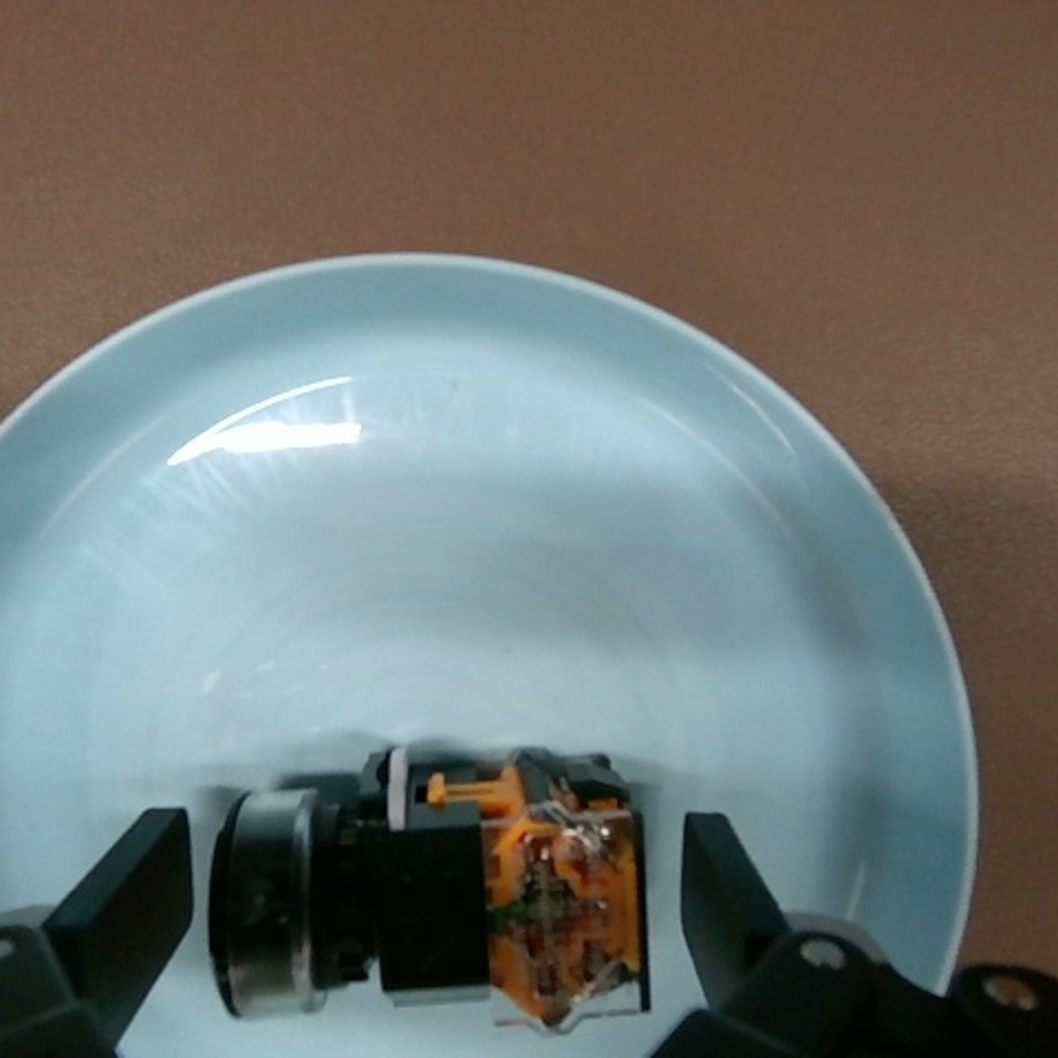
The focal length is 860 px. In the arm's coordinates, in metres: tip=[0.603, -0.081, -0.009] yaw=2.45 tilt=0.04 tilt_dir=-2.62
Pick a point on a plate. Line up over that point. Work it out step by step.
Plate: pixel (347, 508)
Going straight down, the gripper lands at: (436, 861)
Offset right in the picture ≈ -0.014 m
Offset up in the picture ≈ 0.069 m
Picture right, in the arm's axes = (cos(yaw), sin(yaw)) = (cos(2.45), sin(2.45)) = (-0.770, 0.638)
Picture up, in the arm's axes = (-sin(yaw), cos(yaw)) = (-0.638, -0.770)
Move = offset right · picture right + offset up · picture up = -0.014 · (-0.770, 0.638) + 0.069 · (-0.638, -0.770) = (-0.033, -0.062) m
New position = tip + move = (0.603, -0.081) + (-0.033, -0.062) = (0.570, -0.143) m
Length of the move = √((-0.033)² + (-0.062)²) = 0.070 m
Lined up already (within 0.02 m)? 0.070 ≥ 0.02, so no
